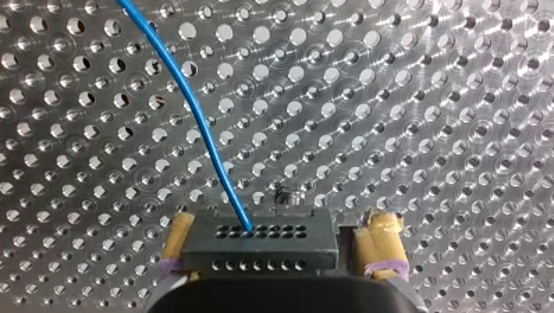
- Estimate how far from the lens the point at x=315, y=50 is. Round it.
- About 23 cm
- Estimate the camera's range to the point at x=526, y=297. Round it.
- About 29 cm
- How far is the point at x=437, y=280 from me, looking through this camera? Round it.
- About 29 cm
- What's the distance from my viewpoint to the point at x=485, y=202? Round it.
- About 26 cm
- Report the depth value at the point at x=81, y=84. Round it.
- About 24 cm
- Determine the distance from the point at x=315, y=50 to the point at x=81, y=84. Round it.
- About 13 cm
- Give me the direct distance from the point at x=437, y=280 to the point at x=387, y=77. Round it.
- About 15 cm
